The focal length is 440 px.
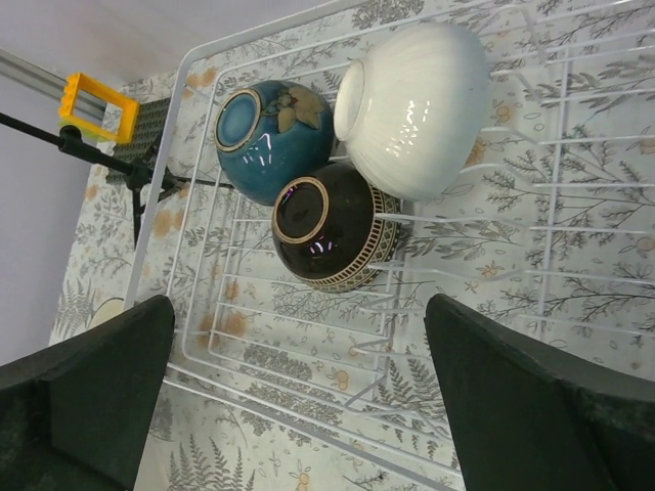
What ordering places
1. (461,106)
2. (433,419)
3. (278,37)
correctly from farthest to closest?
(278,37) → (433,419) → (461,106)

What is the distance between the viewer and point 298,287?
1.417 feet

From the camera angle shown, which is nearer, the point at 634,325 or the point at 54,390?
the point at 54,390

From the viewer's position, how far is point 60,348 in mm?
94

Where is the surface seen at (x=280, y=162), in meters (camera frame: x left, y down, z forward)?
(0.042, -0.073, 0.389)

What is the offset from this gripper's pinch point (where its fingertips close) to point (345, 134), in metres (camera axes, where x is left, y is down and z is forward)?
(-0.021, -0.094, 0.149)

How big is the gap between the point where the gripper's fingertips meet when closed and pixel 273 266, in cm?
31.1

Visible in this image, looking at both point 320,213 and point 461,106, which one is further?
point 320,213

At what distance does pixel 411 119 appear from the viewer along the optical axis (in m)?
0.265

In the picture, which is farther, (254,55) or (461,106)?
(254,55)

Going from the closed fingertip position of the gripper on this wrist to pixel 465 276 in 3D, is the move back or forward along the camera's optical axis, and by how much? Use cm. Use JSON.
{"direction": "forward", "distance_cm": 19.7}

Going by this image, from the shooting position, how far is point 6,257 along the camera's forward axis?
67.7 centimetres

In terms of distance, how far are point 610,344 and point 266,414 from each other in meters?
0.284

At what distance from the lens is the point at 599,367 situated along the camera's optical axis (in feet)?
0.291

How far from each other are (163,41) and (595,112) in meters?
0.522

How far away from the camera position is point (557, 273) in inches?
11.40

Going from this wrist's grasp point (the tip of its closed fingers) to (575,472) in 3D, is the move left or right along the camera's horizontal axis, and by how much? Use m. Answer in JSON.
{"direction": "right", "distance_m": 0.049}

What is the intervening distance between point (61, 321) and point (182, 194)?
0.320 m

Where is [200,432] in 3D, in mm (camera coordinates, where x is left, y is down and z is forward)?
(137, 200, 462)

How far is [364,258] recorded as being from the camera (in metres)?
0.336

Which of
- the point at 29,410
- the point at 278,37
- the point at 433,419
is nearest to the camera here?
the point at 29,410

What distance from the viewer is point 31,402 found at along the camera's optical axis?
0.069 meters

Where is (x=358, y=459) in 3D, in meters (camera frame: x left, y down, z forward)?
(-0.025, 0.175, 0.359)

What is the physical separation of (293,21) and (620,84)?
0.345m

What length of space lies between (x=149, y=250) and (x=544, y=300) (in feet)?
1.568

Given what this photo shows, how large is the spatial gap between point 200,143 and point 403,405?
372 millimetres

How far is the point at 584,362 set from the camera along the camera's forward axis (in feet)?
0.303
